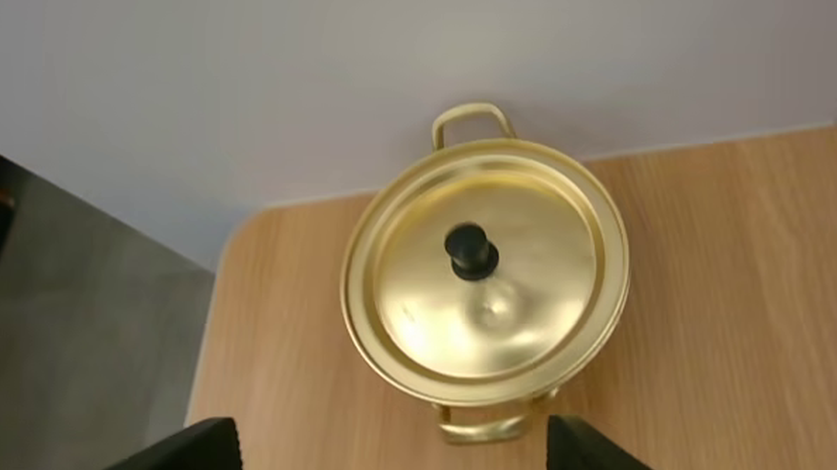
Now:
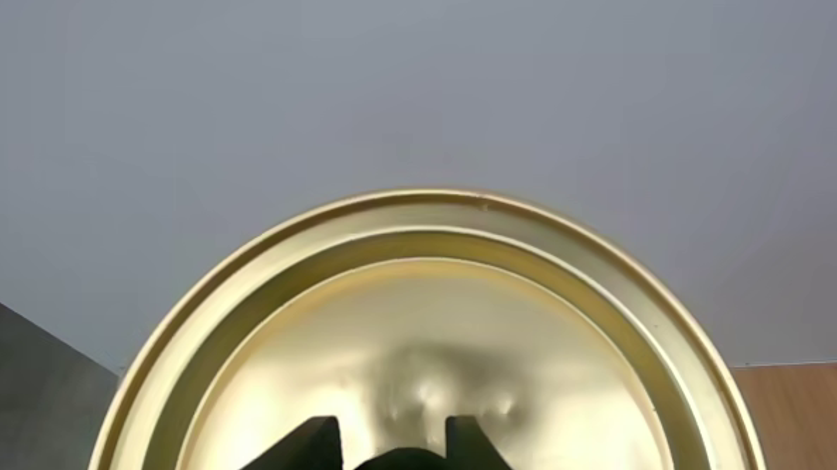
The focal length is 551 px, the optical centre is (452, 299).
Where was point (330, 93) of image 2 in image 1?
out of view
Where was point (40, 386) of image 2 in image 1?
[81, 261]
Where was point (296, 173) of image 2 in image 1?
out of view
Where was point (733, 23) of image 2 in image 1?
out of view
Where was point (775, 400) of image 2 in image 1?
out of view
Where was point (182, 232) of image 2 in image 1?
out of view
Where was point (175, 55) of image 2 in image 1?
out of view
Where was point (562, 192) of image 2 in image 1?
out of view
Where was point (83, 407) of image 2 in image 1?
[124, 278]
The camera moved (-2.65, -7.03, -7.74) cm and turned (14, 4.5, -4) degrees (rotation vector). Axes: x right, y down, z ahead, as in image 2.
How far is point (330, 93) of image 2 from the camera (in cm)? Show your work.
Same point in image 1: out of view, so can't triangulate
Estimated depth: about 26.6 cm
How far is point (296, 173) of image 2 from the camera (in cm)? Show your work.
Same point in image 1: out of view, so can't triangulate
Estimated depth: about 31.0 cm
